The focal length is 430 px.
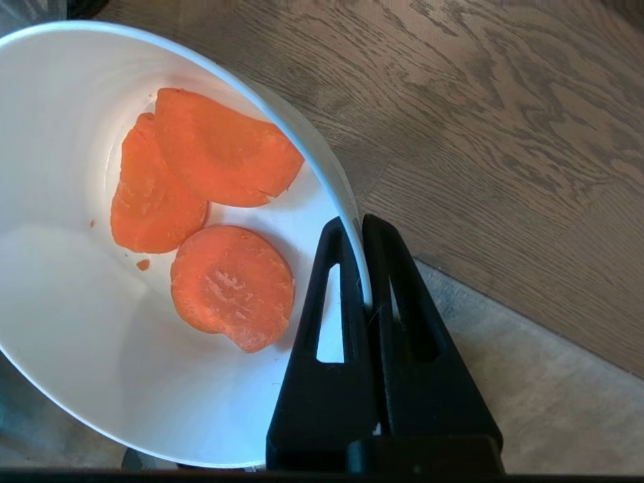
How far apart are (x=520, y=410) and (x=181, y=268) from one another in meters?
0.966

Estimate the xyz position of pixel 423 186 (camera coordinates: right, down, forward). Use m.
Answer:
(0.157, -0.085, 0.664)

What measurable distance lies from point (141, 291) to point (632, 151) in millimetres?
696

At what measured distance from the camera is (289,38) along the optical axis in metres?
0.572

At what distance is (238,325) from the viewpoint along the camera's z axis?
144 millimetres

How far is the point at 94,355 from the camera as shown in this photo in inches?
5.70

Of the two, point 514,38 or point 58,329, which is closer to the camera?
point 58,329

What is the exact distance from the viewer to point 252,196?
0.424 feet

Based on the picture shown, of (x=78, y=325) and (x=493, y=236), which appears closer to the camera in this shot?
(x=78, y=325)

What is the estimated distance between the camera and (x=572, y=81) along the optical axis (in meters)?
0.567

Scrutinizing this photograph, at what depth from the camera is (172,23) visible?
576 mm

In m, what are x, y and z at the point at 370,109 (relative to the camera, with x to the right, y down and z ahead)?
(0.069, -0.187, 0.611)

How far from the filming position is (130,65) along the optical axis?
0.371 ft

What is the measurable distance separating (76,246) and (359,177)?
54.1 cm

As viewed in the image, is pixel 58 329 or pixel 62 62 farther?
pixel 58 329

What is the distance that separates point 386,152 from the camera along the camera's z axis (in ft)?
2.107

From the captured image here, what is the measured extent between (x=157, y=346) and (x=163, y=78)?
91mm

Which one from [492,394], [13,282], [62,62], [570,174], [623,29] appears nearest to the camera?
[62,62]

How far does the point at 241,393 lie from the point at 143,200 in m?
0.071

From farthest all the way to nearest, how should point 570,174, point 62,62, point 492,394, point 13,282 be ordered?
point 492,394 > point 570,174 > point 13,282 > point 62,62

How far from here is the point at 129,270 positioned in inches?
6.26

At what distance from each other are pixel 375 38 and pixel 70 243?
51.8cm

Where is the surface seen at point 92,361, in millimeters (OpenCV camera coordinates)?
(-77, 40, 144)
